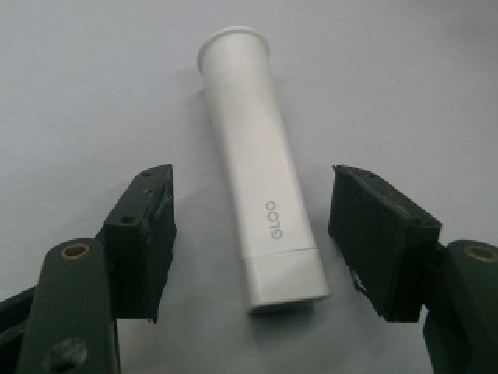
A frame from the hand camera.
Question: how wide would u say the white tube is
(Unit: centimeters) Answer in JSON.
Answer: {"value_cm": 1.8}

